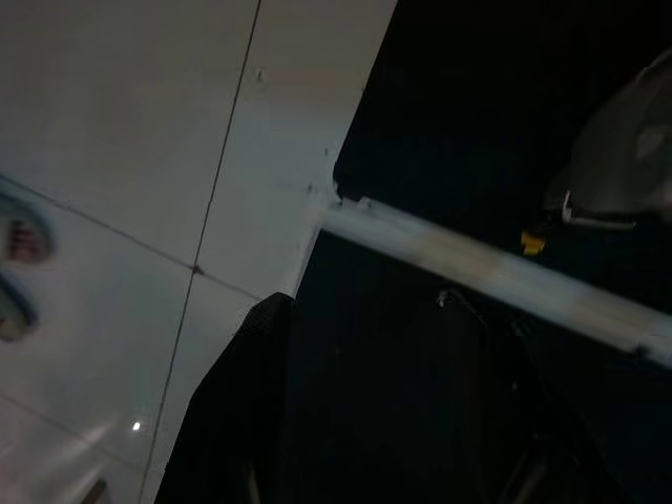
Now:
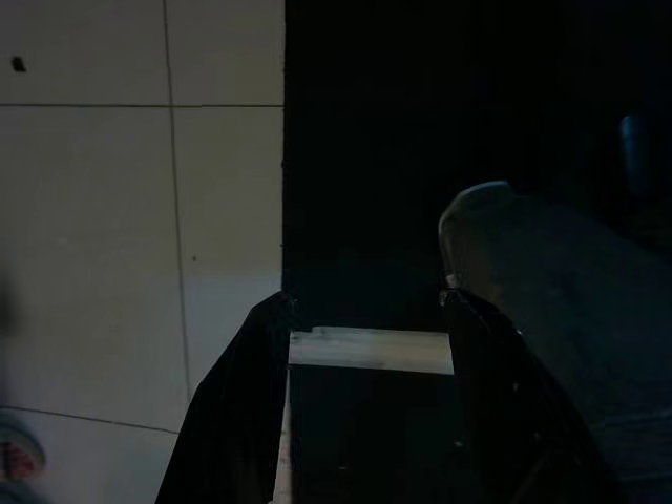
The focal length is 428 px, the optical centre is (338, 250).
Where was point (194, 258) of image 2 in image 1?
[262, 76]
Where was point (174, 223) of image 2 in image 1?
[254, 27]
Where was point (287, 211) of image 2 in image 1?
[385, 55]
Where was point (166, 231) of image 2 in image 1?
[241, 34]
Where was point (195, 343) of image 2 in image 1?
[231, 172]
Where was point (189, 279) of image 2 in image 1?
[248, 99]
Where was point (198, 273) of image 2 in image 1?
[261, 95]
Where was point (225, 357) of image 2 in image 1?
on the gripper
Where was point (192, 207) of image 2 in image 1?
[280, 15]
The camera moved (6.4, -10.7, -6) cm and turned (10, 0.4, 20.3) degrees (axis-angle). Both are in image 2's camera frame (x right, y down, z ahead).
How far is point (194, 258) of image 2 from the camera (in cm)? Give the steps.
Same point in image 1: (262, 76)
Lens distortion: small
Without the rotation = (262, 76) rotated by (-10, -0.4, -20.3) degrees = (222, 192)
Shift in y = 192 − 258 = -66 px
Pixels from centre = 192 − 250 = -58 px
Depth = (focal length × move down − pixels from centre × move ahead) / shift = (428 × (-10.7) − (-58) × (-6)) / (-66) = (-4579.6 − 348) / (-66) = -4927.6 / (-66) = 74.7 cm
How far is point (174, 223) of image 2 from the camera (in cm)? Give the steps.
Same point in image 1: (254, 27)
Lens distortion: small
Without the rotation = (254, 27) rotated by (-10, -0.4, -20.3) degrees = (201, 153)
Shift in y = 153 − 223 = -70 px
Pixels from centre = 153 − 250 = -97 px
Depth = (focal length × move down − pixels from centre × move ahead) / shift = (428 × (-10.7) − (-97) × (-6)) / (-70) = (-4579.6 − 582) / (-70) = -5161.6 / (-70) = 73.7 cm
